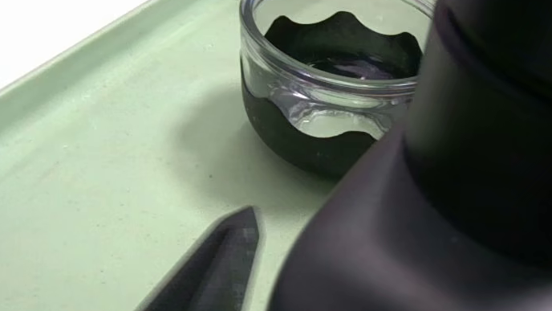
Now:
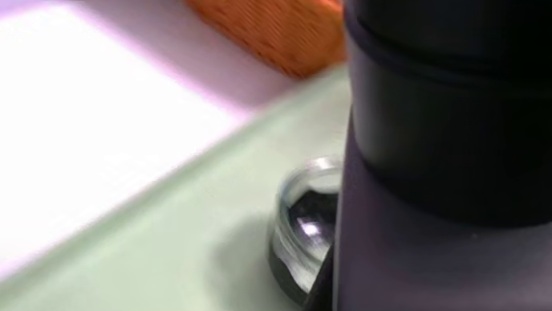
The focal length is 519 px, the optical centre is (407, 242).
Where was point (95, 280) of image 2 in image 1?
[5, 192]
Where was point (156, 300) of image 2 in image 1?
[103, 205]
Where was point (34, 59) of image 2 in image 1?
out of view
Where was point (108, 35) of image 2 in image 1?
out of view
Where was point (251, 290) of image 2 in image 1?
[238, 173]
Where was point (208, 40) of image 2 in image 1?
out of view
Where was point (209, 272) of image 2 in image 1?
[172, 160]
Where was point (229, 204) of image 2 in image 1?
[184, 82]
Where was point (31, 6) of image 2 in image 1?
out of view
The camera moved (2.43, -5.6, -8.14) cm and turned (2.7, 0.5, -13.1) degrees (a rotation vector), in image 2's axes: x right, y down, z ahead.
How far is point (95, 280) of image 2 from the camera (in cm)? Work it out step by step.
Match in image 1: (5, 192)
Lens distortion: too large to triangulate
Depth ≈ 24.8 cm
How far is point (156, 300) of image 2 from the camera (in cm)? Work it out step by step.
Match in image 1: (103, 205)
Lens distortion: small
Without the rotation = (103, 205) rotated by (-2.7, -0.5, 13.1) degrees = (112, 161)
Shift in y = 161 − 300 = -139 px
Pixels from centre = 161 − 242 = -81 px
Depth = (focal length × move down − pixels from centre × move ahead) ÷ shift = (519 × (-5.6) − (-81) × (-8.14)) ÷ (-139) = (-2906.4 − 659.34) ÷ (-139) = -3565.74 ÷ (-139) = 25.7 cm
